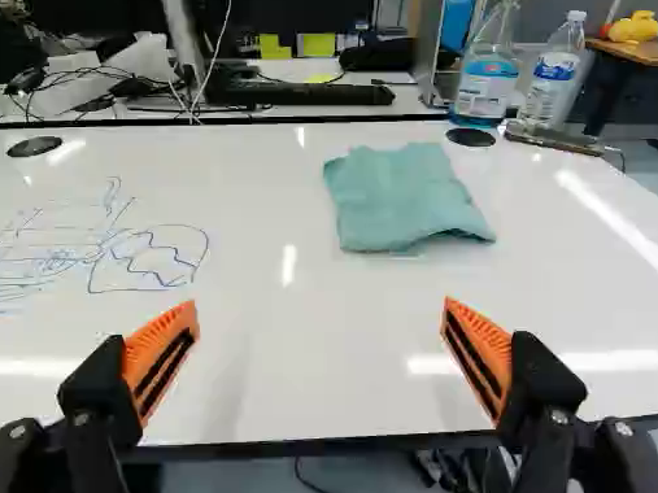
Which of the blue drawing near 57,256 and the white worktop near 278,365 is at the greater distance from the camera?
blue drawing

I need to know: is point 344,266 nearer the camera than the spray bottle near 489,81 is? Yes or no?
yes

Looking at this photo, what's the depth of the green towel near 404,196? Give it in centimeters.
40.7

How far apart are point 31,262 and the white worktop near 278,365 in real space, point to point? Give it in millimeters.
311

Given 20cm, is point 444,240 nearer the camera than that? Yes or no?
no

